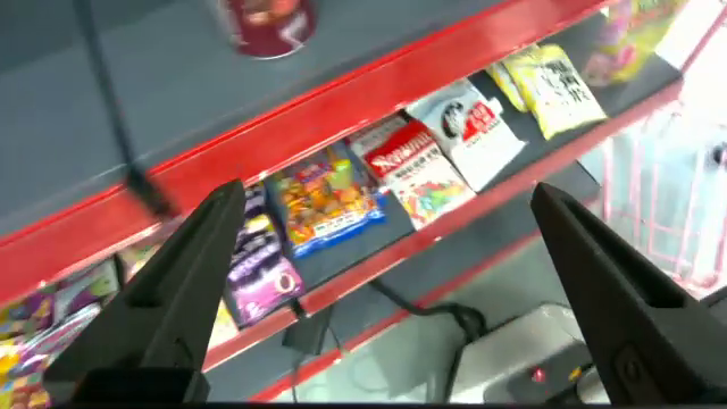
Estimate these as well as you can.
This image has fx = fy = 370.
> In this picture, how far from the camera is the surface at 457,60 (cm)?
~27.1 cm
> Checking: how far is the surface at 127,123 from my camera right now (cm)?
~24.1 cm
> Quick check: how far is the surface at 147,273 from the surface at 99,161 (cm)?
~18.9 cm
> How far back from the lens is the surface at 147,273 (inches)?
~3.3 in
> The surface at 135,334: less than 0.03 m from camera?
no
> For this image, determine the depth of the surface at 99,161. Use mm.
~228 mm
